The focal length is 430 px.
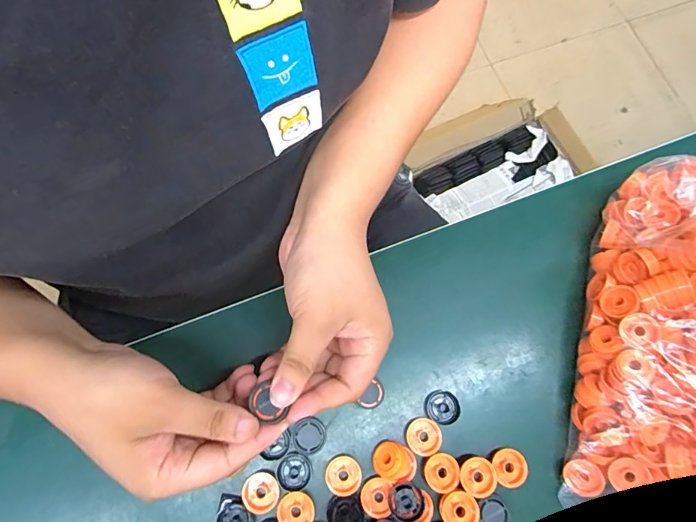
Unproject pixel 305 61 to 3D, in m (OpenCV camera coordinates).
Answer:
(-0.022, -0.102, 0.221)

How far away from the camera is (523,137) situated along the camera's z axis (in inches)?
42.71

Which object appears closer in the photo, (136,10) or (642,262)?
(136,10)

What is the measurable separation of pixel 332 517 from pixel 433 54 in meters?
0.338

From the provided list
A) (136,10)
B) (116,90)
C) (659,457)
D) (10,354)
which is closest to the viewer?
(136,10)

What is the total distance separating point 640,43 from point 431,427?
1572 mm

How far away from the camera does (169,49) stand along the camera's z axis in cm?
18.6

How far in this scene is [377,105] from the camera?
297 millimetres

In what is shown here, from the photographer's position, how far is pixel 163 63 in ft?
0.622

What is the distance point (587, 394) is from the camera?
0.324 m

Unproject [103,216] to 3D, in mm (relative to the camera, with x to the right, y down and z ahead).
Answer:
(-134, -24, 238)

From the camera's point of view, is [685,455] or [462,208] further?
[462,208]

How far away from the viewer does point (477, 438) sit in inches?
13.08

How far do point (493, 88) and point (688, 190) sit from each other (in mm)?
1123

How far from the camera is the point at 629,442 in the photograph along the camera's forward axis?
0.996 ft

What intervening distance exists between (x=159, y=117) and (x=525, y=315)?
1.006 ft

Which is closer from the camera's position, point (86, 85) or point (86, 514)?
point (86, 85)

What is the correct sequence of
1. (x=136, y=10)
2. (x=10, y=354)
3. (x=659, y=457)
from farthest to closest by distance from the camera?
(x=659, y=457)
(x=10, y=354)
(x=136, y=10)

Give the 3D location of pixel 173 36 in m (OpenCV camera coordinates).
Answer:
(-0.073, -0.094, 0.182)

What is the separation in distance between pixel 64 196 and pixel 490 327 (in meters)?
0.308

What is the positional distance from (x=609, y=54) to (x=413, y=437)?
151.7cm

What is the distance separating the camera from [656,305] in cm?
30.6

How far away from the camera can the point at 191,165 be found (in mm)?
241
